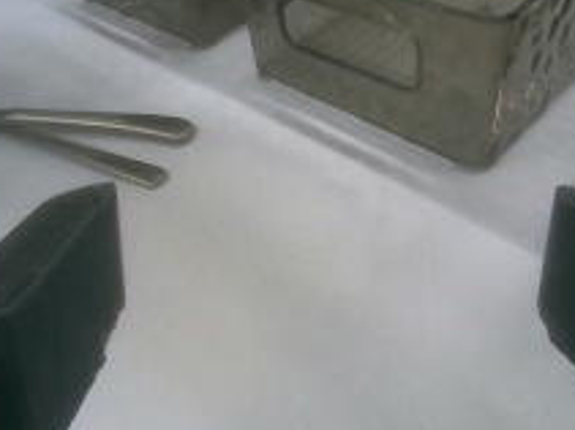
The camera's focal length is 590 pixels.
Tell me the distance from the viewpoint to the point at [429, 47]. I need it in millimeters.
238
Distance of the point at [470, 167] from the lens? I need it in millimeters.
270
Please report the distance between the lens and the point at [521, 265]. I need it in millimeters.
230
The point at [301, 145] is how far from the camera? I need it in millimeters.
295
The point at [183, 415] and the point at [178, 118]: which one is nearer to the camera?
point at [183, 415]
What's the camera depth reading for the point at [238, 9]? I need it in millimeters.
374
